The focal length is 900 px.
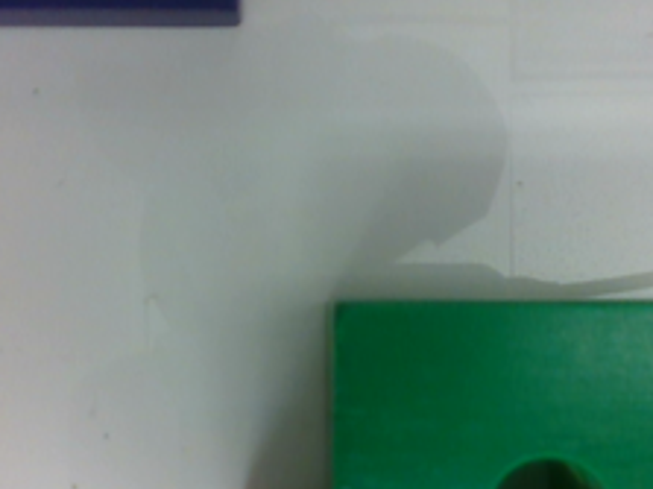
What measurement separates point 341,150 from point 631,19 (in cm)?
5.4

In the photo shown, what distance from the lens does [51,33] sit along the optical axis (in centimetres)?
15.5

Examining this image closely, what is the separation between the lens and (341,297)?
154 mm

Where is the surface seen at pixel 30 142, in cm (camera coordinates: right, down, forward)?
(-5.0, -1.7, 15.4)

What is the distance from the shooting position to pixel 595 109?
0.515ft

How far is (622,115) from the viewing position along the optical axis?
0.16 metres

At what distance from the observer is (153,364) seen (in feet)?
0.50

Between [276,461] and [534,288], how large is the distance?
5.3 centimetres

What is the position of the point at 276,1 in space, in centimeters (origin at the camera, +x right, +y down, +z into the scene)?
(-0.9, -4.2, 15.6)

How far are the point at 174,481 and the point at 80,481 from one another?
0.02 metres

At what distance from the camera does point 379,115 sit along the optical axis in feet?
0.51

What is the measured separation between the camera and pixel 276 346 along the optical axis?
0.504ft

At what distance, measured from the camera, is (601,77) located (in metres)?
0.16

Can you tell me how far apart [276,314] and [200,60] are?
4.6 centimetres

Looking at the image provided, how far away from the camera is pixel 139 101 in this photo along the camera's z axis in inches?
6.09

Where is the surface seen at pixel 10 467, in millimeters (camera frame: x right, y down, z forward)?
(-54, 38, 151)

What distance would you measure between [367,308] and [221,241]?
0.04m

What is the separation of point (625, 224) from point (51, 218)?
0.10m
